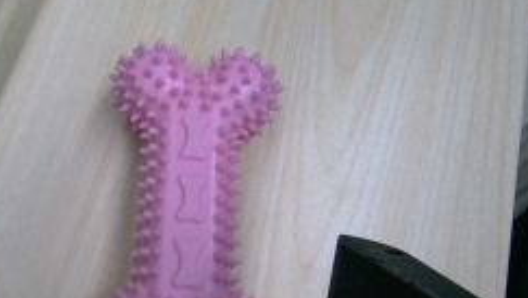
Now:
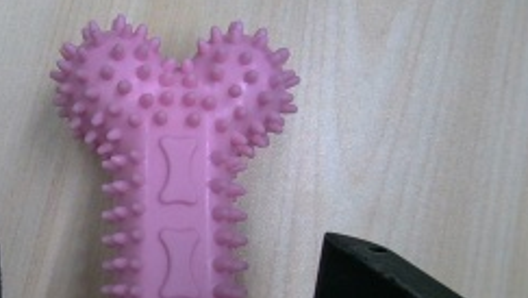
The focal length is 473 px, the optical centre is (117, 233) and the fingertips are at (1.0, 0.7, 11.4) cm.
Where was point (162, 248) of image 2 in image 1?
[179, 187]
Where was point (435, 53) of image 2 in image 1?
[392, 84]
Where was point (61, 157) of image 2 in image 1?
[111, 139]
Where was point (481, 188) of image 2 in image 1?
[427, 183]
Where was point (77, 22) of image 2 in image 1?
[128, 48]
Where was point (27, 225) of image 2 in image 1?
[82, 184]
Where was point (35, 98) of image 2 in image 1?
[95, 99]
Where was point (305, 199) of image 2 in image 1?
[290, 182]
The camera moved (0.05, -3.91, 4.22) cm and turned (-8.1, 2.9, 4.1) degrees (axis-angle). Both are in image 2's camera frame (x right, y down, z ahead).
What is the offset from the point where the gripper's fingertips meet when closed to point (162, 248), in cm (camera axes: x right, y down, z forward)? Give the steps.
In image 1: (179, 187)
Lens distortion: small
Without the rotation = (179, 187) rotated by (8.1, -2.9, -4.1) degrees = (150, 115)
Disparity in y = 115 - 248 = -133 px
Pixels from centre = 115 - 233 = -118 px
Depth = (focal length * move down - pixels from centre * move ahead) / disparity = (473 * (-3.91) - (-118) * 4.22) / (-133) = (-1849.43 - (-497.96)) / (-133) = -1351.47 / (-133) = 10.2 cm
Right of the camera = (x - centre x) * depth / focal length = (162 - 117) * 10.2 / 473 = 1.0 cm
Down from the camera = (y - centre y) * depth / focal length = (248 - 233) * 10.2 / 473 = 0.3 cm
From the fingertips = (right, down, depth) - fingertips = (1.0, 0.3, 10.2) - (1.0, 0.7, 11.4) = (0.0, -0.4, -1.2) cm
Between the fingers? yes
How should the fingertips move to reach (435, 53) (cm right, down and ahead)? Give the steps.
In image 1: (392, 84)
Lens distortion: small
Without the rotation = (392, 84) rotated by (8.1, -2.9, -4.1) degrees = (362, -8)
Disparity in x = 362 - 435 = -73 px
Pixels from centre = 362 - 117 = 245 px
Depth = (focal length * move right - pixels from centre * move ahead) / disparity = (473 * 0.05 - 245 * 4.22) / (-73) = (23.65 - 1033.9) / (-73) = -1010.25 / (-73) = 13.8 cm
Right of the camera = (x - centre x) * depth / focal length = (435 - 117) * 13.8 / 473 = 9.3 cm
Down from the camera = (y - centre y) * depth / focal length = (53 - 233) * 13.8 / 473 = -5.3 cm
From the fingertips = (right, down, depth) - fingertips = (9.3, -5.3, 13.8) - (1.0, 0.7, 11.4) = (8.3, -6.0, 2.4) cm
Between the fingers? no
